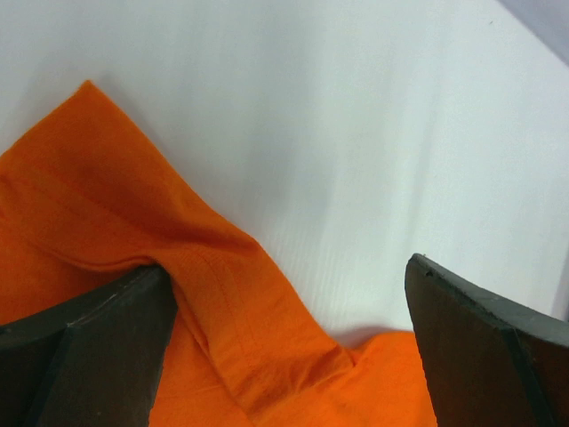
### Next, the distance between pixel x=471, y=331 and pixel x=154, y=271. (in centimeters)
Estimated: 9.3 cm.

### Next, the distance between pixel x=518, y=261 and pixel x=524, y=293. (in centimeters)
Estimated: 4.4 cm.

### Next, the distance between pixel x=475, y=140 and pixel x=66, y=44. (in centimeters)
Estimated: 24.9 cm.

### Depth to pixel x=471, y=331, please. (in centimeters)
Roughly 9.2 cm from the viewpoint.

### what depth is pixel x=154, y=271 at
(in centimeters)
Estimated at 12.3 cm.

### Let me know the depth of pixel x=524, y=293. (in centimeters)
Pixel x=524, y=293 sits about 36.4 cm away.

